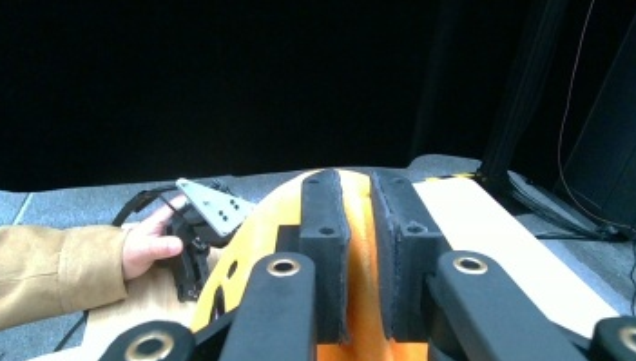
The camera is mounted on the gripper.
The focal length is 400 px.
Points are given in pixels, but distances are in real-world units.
Pixel (406,165) is how far from pixel (287,15)? Answer in a sentence.
Measured in 3D, the distance from pixel (287,15) to pixel (406,165) is 0.78 metres.
How far does pixel (287,15) lie from the point of view of this shot? Answer in a sentence.
Looking through the camera, pixel (287,15) is about 1.14 metres away.
how far is it pixel (198,216) to pixel (437,126)
Answer in a sentence.
Measured point to point, pixel (198,216) and pixel (437,126) are 1.31 metres apart.
Determine whether pixel (406,165) is positioned at a distance of less than 0.78 metres from the camera. True or false?
false
Next: pixel (560,211) or pixel (401,318), which is closer to the camera? Answer in a sentence.
Of pixel (560,211) and pixel (401,318), nearest the camera position is pixel (401,318).
